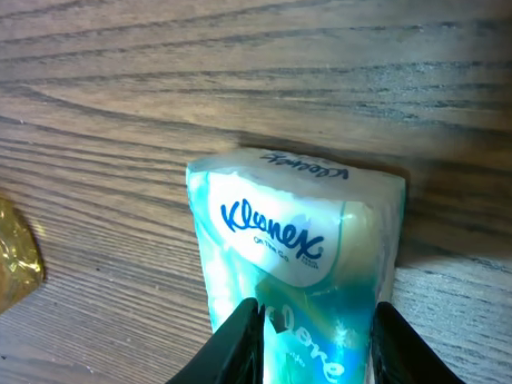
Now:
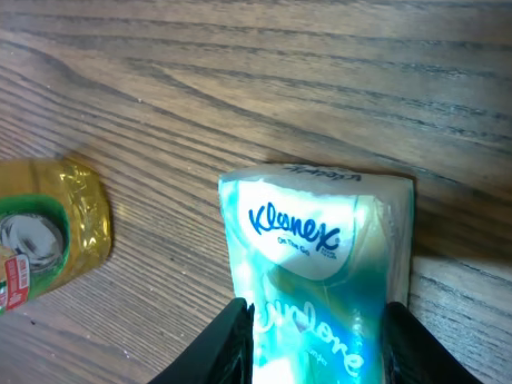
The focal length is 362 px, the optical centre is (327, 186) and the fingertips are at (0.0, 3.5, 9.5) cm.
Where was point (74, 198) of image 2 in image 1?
out of view
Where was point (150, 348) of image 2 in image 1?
[107, 359]
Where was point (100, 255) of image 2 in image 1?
[35, 279]
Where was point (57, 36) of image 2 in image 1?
out of view
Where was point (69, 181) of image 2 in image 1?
out of view
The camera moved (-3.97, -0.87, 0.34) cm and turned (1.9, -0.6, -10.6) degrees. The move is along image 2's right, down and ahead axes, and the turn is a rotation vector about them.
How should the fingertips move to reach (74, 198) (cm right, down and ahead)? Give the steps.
Match in image 1: out of view, so can't triangulate
Depth ~ 15.5 cm
Right of the camera ~ -11.0 cm
Down from the camera ~ 0.5 cm
From the fingertips = (right, down, depth) - fingertips = (-11.0, 0.5, 15.5) - (0.0, 3.5, 9.5) = (-11.0, -3.0, 6.0) cm
Between the fingers? no
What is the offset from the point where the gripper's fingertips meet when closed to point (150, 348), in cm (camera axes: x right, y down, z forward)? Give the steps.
Match in image 1: (107, 359)
Lens distortion: small
Without the rotation = (107, 359) rotated by (-1.9, 0.6, 10.6) degrees = (80, 329)
Parallax in x = 80 - 150 = -70 px
Pixels from centre = 80 - 327 = -247 px
Depth = (focal length * move right - pixels from centre * move ahead) / parallax = (362 * (-3.97) - (-247) * 0.34) / (-70) = (-1437.14 - (-83.98)) / (-70) = -1353.16 / (-70) = 19.3 cm
Right of the camera ~ -9.6 cm
Down from the camera ~ 8.8 cm
From the fingertips = (right, down, depth) - fingertips = (-9.6, 8.8, 19.3) - (0.0, 3.5, 9.5) = (-9.6, 5.3, 9.8) cm
Between the fingers? no
